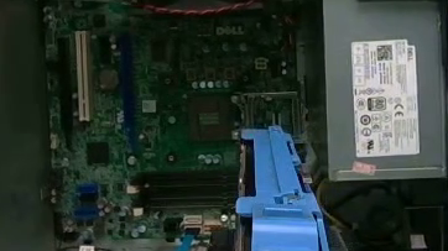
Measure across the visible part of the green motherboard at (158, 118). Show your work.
Real size ≈ 24.6 cm
Endpoints: (50, 120), (302, 116)
Size in the image = √((302 − 50)² + (120 − 116)²) = 252 px
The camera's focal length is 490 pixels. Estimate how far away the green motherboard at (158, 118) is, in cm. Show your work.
Depth = focal length × real size / size in the image = 490 × 24.6 / 252 = 47.8 cm
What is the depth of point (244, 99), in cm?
46.9
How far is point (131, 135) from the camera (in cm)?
47.7
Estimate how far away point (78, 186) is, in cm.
47.8
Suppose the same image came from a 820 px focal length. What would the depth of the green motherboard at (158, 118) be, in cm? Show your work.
Depth = focal length × real size / size in the image = 820 × 24.6 / 252 = 80.0 cm
